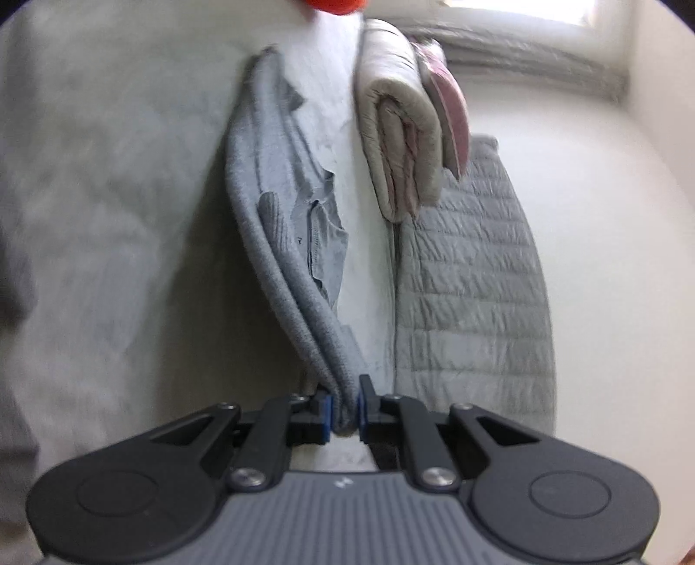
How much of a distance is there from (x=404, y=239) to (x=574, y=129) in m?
1.62

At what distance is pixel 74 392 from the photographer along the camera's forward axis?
3.96 inches

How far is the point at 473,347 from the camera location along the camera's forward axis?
98.8cm

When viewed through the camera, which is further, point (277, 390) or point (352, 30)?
point (352, 30)

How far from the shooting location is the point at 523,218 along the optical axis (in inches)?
48.25

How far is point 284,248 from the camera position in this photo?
0.17 m

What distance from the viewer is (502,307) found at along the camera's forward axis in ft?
3.46

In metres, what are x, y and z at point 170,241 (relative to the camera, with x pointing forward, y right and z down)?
(0.167, -0.097, -0.040)

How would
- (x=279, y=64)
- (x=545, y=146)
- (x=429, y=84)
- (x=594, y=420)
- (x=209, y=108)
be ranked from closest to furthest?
(x=209, y=108) < (x=279, y=64) < (x=429, y=84) < (x=594, y=420) < (x=545, y=146)

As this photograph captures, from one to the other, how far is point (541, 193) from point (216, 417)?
67.96 inches

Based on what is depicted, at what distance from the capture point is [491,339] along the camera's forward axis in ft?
3.30

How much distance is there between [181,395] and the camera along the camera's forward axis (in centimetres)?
17.2

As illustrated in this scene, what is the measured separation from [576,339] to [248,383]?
1297 mm

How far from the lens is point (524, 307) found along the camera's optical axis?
1.06 m

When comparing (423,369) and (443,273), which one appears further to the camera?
(443,273)

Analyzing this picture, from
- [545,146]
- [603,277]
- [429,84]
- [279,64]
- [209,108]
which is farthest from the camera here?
[545,146]

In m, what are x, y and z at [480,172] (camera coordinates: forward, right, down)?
(1.346, 0.660, -0.652)

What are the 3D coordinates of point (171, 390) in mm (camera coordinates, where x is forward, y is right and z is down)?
(165, -96, 45)

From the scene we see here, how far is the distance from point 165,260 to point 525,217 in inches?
57.38

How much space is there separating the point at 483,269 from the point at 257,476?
3.936ft

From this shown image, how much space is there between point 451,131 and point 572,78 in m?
1.94

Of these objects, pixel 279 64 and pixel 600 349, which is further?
pixel 600 349

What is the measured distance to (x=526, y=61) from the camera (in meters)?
1.53
